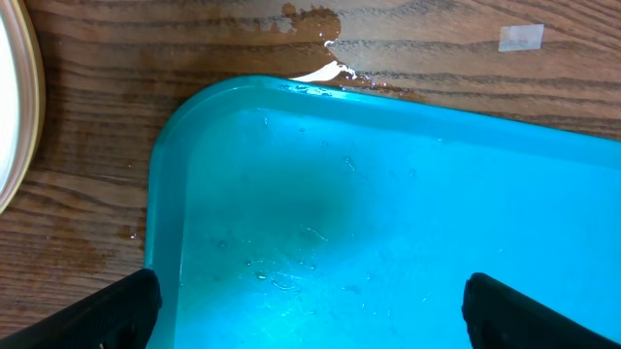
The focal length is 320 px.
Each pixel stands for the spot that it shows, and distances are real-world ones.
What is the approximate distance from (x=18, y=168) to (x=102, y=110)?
3.9 cm

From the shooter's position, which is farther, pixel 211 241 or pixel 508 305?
pixel 211 241

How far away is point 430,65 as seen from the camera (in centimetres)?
16.1

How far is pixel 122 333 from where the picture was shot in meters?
0.08

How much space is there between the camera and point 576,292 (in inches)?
8.75

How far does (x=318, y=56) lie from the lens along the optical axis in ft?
0.49

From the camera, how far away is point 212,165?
155mm

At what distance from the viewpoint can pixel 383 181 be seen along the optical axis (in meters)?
0.17

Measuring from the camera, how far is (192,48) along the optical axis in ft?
0.46

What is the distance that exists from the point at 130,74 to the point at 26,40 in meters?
0.04

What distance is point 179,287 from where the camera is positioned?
171mm

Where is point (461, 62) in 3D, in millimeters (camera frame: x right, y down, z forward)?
(78, -59, 163)

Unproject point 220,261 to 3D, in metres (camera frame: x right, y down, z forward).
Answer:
(-0.050, 0.046, 0.170)

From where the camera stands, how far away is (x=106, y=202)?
15.3 centimetres

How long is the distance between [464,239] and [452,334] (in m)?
0.07

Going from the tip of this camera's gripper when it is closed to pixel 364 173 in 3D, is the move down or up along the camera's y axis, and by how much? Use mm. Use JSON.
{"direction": "up", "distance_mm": 35}

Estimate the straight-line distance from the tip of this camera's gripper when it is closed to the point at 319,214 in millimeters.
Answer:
79

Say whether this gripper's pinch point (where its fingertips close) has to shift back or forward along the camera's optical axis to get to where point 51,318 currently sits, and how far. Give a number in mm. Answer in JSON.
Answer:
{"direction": "back", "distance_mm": 31}

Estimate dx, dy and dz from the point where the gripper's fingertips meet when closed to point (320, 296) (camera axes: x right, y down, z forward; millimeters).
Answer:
(6, 38, 92)

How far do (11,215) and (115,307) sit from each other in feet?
0.40

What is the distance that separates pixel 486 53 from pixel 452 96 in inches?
1.09

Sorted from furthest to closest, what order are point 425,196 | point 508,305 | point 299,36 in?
point 425,196
point 299,36
point 508,305

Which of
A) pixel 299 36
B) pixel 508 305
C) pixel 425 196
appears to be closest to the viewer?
pixel 508 305

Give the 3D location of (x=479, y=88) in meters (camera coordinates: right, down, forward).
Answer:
(0.091, -0.047, 0.169)

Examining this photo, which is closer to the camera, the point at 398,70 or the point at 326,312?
the point at 398,70

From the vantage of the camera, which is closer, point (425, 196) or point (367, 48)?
point (367, 48)

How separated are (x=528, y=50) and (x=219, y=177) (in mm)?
177
